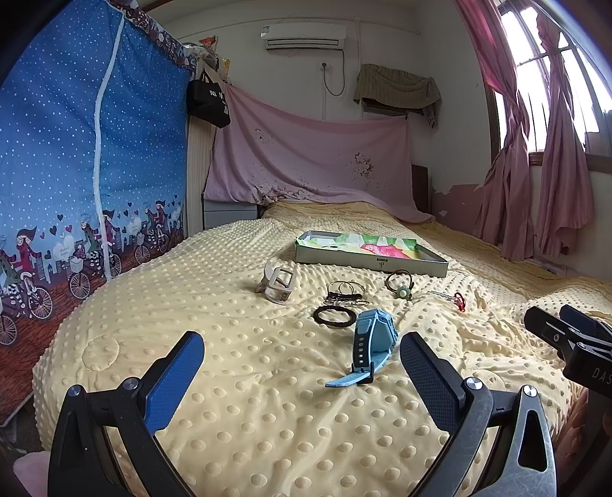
- What depth would a depth sensor at the camera report for the spot at (412, 150)?
A: 6564 mm B: 3429 mm C: 1791 mm
- C
- What depth would a depth sensor at the camera report for the spot at (384, 93)?
A: 1551 mm B: 2810 mm C: 5090 mm
- A
- What depth would a depth sensor at the camera report for the spot at (181, 238)?
A: 1862 mm B: 1240 mm C: 2796 mm
- B
- What depth would a depth sensor at the camera report for the spot at (356, 368)?
A: 100 mm B: 211 mm
- B
